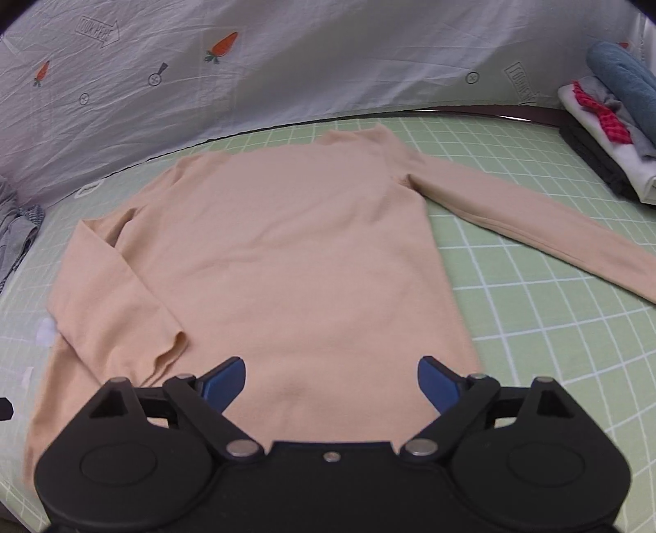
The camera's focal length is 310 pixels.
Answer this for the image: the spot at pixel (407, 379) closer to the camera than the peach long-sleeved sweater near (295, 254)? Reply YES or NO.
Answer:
YES.
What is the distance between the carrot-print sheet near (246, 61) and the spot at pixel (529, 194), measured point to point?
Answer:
48.9 centimetres.
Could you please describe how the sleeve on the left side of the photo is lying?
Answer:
It is folded back over itself, bent down along the body of the garment.
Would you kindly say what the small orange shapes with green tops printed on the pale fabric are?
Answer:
They are printed pictures of carrots.
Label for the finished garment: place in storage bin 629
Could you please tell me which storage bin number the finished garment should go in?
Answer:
Bin 629
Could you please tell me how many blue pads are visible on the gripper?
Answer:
Two
